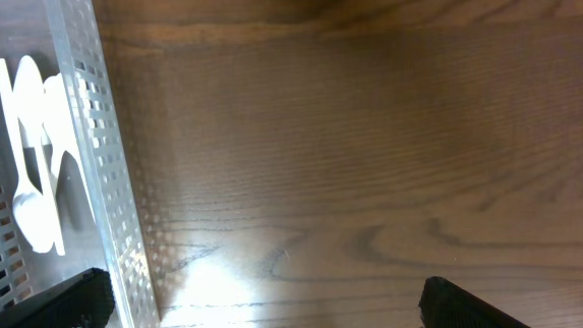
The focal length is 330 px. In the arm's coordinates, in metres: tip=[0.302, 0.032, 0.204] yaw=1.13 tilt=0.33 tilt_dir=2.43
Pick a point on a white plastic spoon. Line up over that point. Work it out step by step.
White plastic spoon: pixel (27, 198)
Where the gripper would land: (243, 189)
Error right in the image ≈ -0.187 m
Error up in the image ≈ -0.005 m
Image right, in the arm's axes = (cos(yaw), sin(yaw)) = (cos(1.13), sin(1.13)) = (0.427, 0.904)
Image up, in the arm's axes = (-sin(yaw), cos(yaw)) = (-0.904, 0.427)
Move = error right * image right + error up * image up = -0.187 * (0.427, 0.904) + (-0.005) * (-0.904, 0.427) = (-0.075, -0.171) m
New position = tip + move = (0.302, 0.032) + (-0.075, -0.171) = (0.227, -0.139) m
Length of the move = sqrt((-0.075)^2 + (-0.171)^2) = 0.187 m
Lined up to begin with (within 0.02 m)? 0.187 >= 0.02, so no
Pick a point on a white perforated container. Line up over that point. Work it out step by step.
White perforated container: pixel (5, 26)
Where the gripper would land: (243, 189)
Error right in the image ≈ -0.197 m
Error up in the image ≈ 0.138 m
Image right, in the arm's axes = (cos(yaw), sin(yaw)) = (cos(1.13), sin(1.13)) = (0.427, 0.904)
Image up, in the arm's axes = (-sin(yaw), cos(yaw)) = (-0.904, 0.427)
Move = error right * image right + error up * image up = -0.197 * (0.427, 0.904) + 0.138 * (-0.904, 0.427) = (-0.209, -0.119) m
New position = tip + move = (0.302, 0.032) + (-0.209, -0.119) = (0.093, -0.087) m
Length of the move = sqrt((-0.209)^2 + (-0.119)^2) = 0.241 m
Lined up to begin with (within 0.02 m)? 0.241 >= 0.02, so no
